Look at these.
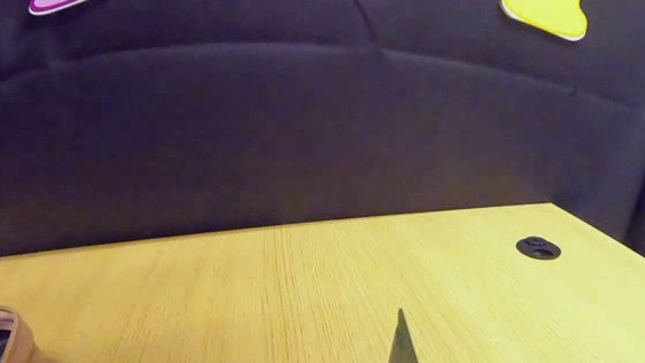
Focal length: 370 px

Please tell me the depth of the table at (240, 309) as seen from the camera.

About 29.7 centimetres

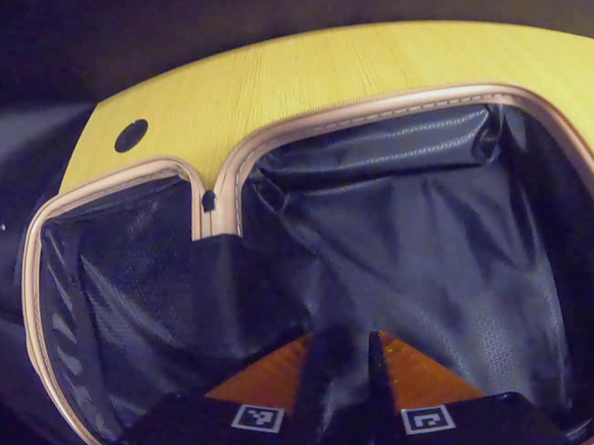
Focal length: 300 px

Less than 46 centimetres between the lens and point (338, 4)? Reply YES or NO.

YES

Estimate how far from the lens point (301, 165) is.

About 18.3 centimetres

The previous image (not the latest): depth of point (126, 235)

About 41.7 centimetres

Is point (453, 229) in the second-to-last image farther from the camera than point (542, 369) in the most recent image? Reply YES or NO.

YES

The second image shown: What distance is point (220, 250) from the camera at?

About 14.4 centimetres

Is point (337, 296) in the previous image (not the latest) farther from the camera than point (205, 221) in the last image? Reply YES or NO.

YES

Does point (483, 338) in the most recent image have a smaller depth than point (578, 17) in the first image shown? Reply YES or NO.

YES

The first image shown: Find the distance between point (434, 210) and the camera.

About 46.1 centimetres

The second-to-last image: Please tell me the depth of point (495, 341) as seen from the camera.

About 22.6 centimetres

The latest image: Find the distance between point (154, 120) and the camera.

About 32.0 centimetres

